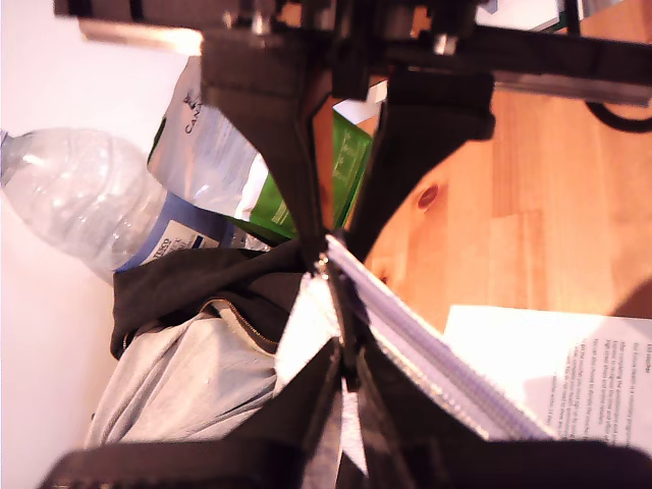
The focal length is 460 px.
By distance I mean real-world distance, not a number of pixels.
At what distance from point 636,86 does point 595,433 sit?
0.881 ft

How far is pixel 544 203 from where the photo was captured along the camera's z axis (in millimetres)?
407

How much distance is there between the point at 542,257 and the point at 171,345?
14.56 inches

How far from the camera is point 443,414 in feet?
0.29

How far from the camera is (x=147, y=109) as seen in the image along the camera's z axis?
68.8cm

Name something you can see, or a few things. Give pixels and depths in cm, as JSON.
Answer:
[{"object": "pouch", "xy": [437, 378], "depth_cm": 12.0}]

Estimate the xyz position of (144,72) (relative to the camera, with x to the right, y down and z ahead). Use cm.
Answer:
(-28.4, -26.7, 69.7)

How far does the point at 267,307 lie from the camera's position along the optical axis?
1.590 ft

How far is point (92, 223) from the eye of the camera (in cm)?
52.1

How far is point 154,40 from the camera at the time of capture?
14.2 cm

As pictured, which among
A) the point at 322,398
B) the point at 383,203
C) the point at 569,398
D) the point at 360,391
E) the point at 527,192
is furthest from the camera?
the point at 527,192

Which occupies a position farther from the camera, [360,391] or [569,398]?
[569,398]

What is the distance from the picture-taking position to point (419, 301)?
0.46 meters

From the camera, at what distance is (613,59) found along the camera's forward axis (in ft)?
0.41

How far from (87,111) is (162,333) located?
0.34 metres

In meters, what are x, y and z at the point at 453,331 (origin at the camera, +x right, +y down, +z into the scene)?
(0.109, 0.073, 0.416)

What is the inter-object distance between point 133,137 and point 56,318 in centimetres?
27.1

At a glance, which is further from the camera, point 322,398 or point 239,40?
point 239,40
